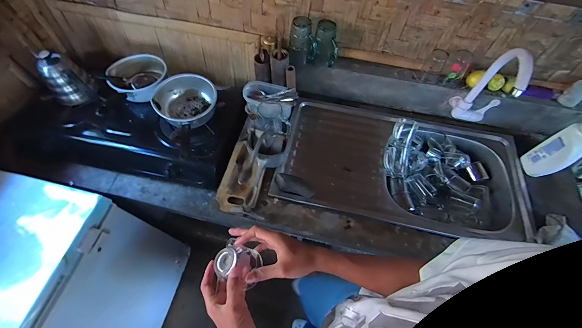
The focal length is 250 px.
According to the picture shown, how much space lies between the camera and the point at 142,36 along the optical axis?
0.972m

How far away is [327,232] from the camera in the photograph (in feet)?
2.275

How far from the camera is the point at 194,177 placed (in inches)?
33.55

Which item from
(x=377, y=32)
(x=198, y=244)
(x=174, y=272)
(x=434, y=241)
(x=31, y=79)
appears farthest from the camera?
(x=198, y=244)

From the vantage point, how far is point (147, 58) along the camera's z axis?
924 millimetres

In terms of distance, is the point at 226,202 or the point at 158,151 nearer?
the point at 226,202

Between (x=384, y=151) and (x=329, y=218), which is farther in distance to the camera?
(x=384, y=151)

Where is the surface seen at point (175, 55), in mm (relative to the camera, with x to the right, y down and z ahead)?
(-460, -431, 1011)

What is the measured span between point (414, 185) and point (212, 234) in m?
1.033

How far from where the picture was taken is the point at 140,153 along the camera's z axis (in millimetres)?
855

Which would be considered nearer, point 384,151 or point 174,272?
point 384,151

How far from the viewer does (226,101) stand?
3.319 feet

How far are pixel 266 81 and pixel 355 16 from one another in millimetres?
349

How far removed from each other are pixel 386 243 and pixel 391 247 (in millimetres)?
15

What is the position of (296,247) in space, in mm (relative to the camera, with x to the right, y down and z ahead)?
(9, 147, 446)

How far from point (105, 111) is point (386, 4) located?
1.001 metres

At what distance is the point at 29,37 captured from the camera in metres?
0.943

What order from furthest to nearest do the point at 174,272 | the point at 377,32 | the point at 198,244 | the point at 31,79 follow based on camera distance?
the point at 198,244
the point at 174,272
the point at 31,79
the point at 377,32

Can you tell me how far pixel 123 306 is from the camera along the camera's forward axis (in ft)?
3.477

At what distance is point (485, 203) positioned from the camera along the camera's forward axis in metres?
0.833

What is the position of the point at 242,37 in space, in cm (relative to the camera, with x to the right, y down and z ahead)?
(-17.1, -44.9, 90.3)

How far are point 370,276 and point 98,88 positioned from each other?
1036 mm

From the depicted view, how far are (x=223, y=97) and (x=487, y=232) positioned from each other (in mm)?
984
